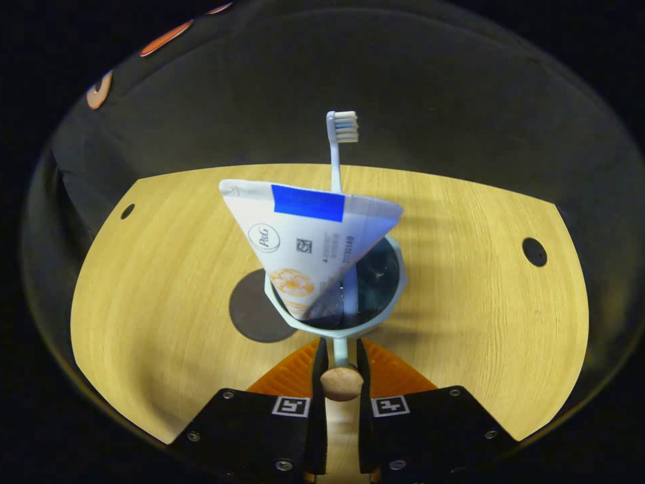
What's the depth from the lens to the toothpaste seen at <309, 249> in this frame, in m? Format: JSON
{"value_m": 0.079}
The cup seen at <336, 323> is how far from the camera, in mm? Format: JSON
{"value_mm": 129}
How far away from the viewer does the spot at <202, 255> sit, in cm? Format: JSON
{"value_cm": 29.4}
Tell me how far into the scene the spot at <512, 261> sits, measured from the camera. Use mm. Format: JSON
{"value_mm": 231}
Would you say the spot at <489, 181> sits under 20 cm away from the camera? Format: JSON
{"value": false}
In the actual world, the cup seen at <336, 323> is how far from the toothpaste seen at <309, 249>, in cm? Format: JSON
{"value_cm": 7.6}
